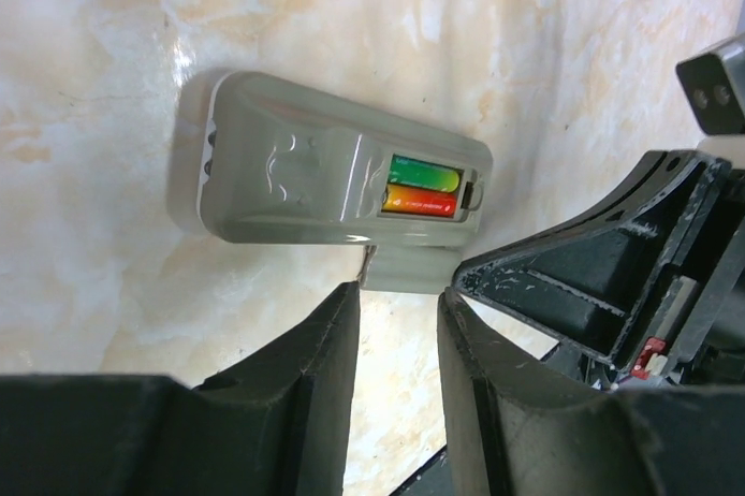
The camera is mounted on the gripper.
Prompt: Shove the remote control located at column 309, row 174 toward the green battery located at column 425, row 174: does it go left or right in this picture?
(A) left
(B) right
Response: (B)

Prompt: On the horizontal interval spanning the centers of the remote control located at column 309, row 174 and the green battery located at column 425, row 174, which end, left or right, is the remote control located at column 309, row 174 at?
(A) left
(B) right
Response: (A)

